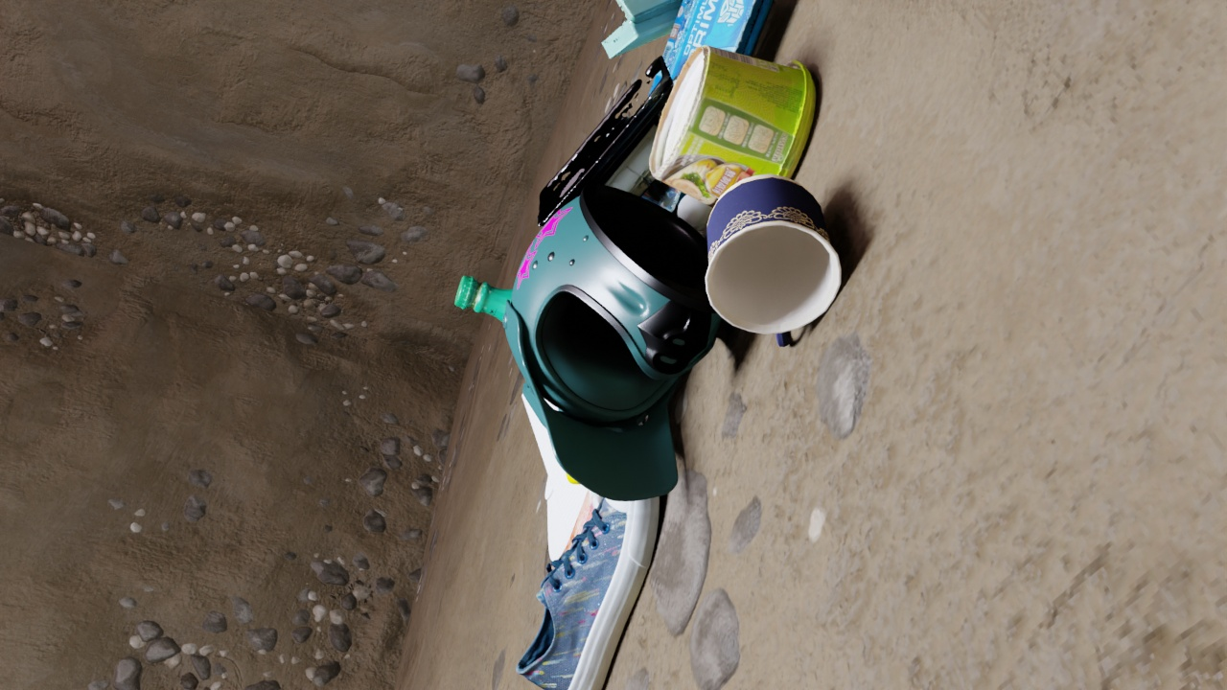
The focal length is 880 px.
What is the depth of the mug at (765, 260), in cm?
60.8
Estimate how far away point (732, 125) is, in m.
0.705
